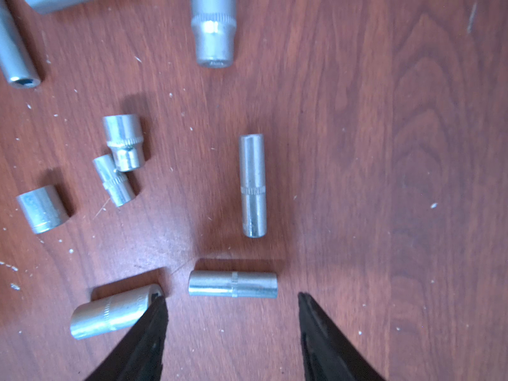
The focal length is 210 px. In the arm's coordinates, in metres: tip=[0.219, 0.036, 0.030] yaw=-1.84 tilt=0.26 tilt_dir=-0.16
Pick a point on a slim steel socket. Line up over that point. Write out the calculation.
Slim steel socket: pixel (233, 284)
Spot straight below the gripper: (239, 289)
Gap right in the picture: about -0.003 m
Gap up in the picture: about 0.002 m
Picture right, in the arm's axes = (cos(yaw), sin(yaw)) = (cos(-1.84), sin(-1.84)) = (-0.266, -0.964)
Picture up, in the arm's axes = (-sin(yaw), cos(yaw)) = (0.964, -0.266)
Move = gap right * picture right + gap up * picture up = -0.003 * (-0.266, -0.964) + 0.002 * (0.964, -0.266) = (0.003, 0.002) m
New position = tip + move = (0.219, 0.036) + (0.003, 0.002) = (0.222, 0.038) m
Distance to move = sqrt(0.003^2 + 0.002^2) = 0.004 m
Lined up to begin with (within 0.02 m)? 0.004 < 0.02, so yes
